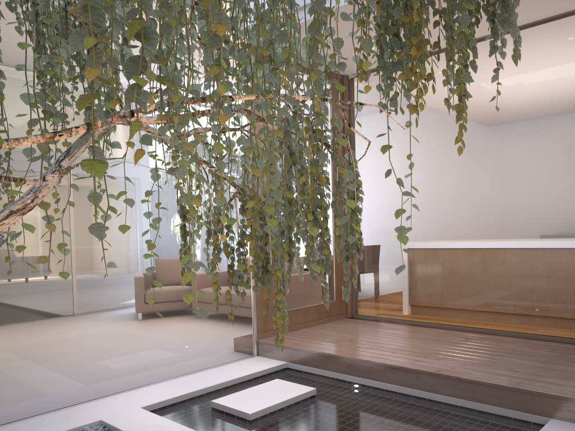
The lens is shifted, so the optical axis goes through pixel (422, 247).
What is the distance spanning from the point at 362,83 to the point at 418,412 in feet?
10.8

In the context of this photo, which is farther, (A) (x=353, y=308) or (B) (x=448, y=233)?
(A) (x=353, y=308)

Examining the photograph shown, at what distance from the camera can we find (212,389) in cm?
324

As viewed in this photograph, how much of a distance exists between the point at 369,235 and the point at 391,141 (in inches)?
37.1

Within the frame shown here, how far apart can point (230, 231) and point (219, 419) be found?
1.62 metres

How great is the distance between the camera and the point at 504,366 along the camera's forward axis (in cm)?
302

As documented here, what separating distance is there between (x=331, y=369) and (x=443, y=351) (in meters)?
0.83

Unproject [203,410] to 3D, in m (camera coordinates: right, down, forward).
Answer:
(-1.32, 1.01, 2.91)

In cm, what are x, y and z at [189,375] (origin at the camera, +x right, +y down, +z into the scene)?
(-168, 95, 348)

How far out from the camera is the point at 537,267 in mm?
3707

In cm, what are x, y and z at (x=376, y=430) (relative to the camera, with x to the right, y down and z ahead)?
(-22, 99, 255)

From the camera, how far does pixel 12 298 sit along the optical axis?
266cm

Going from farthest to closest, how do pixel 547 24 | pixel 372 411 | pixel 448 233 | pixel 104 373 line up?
pixel 448 233
pixel 547 24
pixel 104 373
pixel 372 411

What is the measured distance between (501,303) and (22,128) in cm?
339

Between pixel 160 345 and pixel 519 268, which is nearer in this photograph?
pixel 160 345

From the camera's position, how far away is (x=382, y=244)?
4622 millimetres

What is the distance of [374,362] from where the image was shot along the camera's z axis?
10.5ft

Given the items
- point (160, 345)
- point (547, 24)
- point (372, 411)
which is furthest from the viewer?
point (547, 24)

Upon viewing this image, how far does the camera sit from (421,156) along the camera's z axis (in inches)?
169

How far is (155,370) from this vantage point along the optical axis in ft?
10.8

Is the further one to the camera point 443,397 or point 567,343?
point 567,343

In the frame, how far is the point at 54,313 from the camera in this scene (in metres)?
2.83

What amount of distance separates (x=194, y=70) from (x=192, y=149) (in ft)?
0.35
